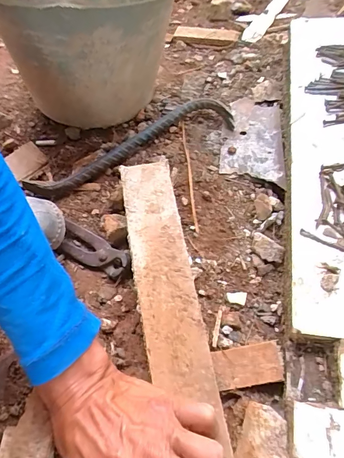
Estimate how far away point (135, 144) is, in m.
0.483
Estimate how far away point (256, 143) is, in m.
0.488
